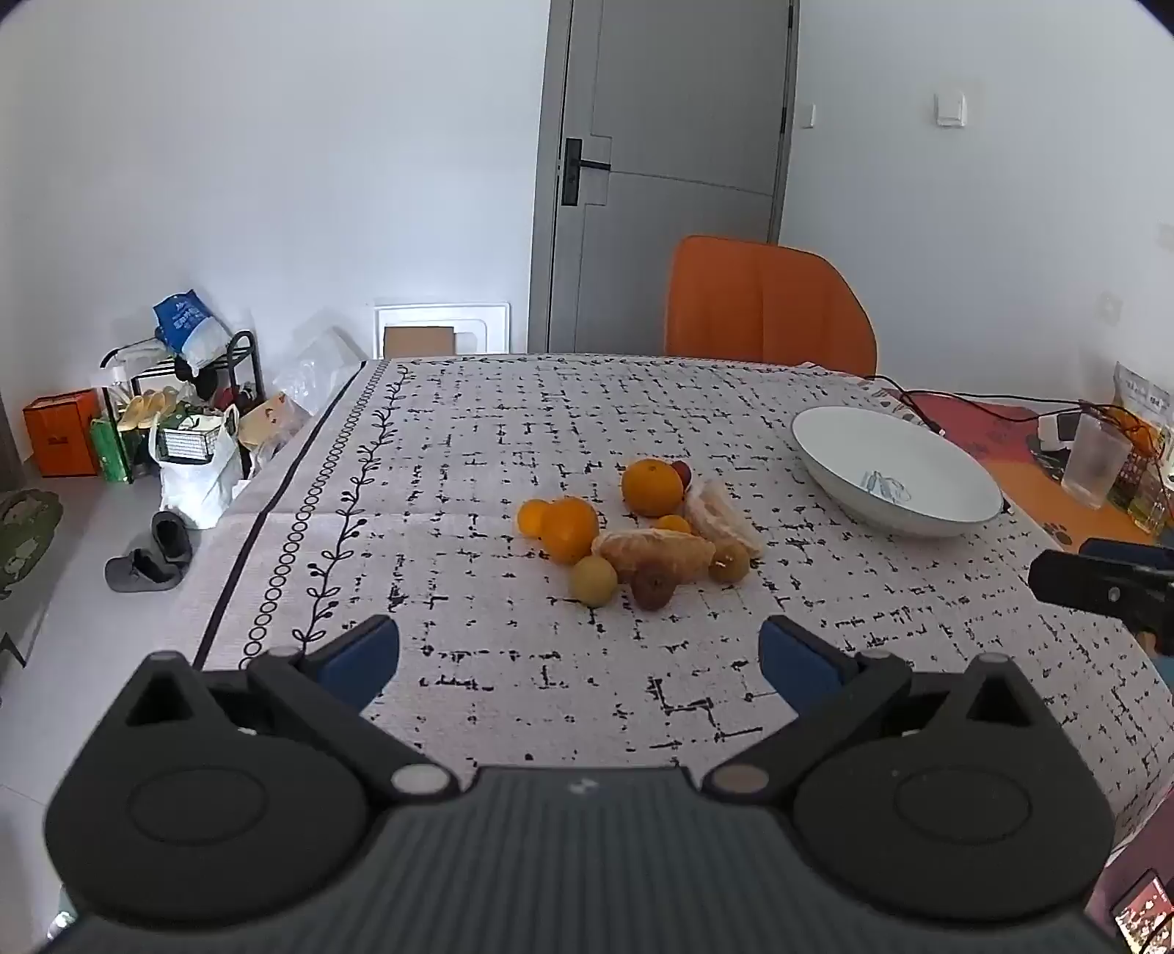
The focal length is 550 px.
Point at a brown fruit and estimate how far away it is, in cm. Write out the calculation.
Location: (652, 589)
Edge pixels: (635, 602), (669, 569)
Apparent size = sqrt((669 - 635)**2 + (602 - 569)**2) = 47 px
True size ~ 2.5 cm
Distance = focal length * true size / apparent size = 550 * 2.5 / 47 = 29.3 cm
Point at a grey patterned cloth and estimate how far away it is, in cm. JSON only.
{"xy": [513, 439], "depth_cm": 44.9}
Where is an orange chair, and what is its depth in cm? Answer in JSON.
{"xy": [767, 309], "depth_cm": 96.3}
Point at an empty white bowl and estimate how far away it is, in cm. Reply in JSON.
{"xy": [897, 470], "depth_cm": 45.8}
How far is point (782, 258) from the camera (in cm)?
96.1
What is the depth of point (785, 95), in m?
1.472
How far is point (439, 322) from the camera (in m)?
1.735
